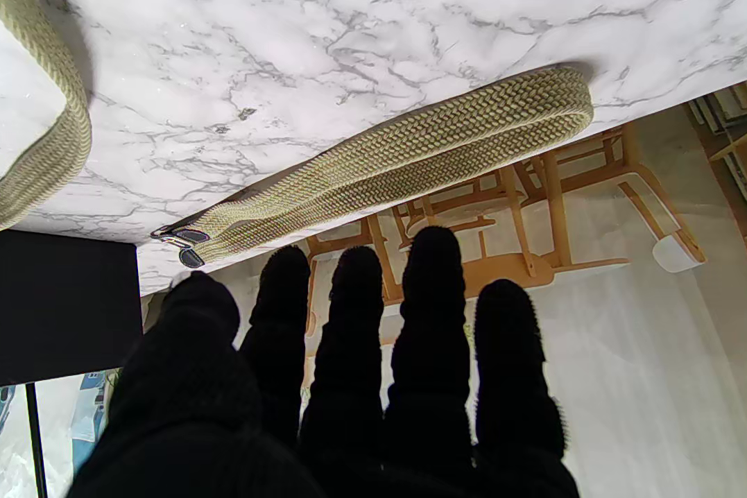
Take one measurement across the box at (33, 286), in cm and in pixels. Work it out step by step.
True size ≈ 14.4 cm
Edge pixels: (29, 232), (42, 380)
Apparent size = √((42 − 29)² + (380 − 232)²) = 149 px
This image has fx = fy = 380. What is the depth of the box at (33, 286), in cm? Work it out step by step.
Depth = focal length × true size ÷ apparent size = 380 × 14.4 ÷ 149 = 36.7 cm
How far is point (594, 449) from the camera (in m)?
0.485
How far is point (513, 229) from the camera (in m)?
0.583
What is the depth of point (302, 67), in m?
0.214
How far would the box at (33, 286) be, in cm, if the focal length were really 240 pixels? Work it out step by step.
Depth = focal length × true size ÷ apparent size = 240 × 14.4 ÷ 149 = 23.2 cm
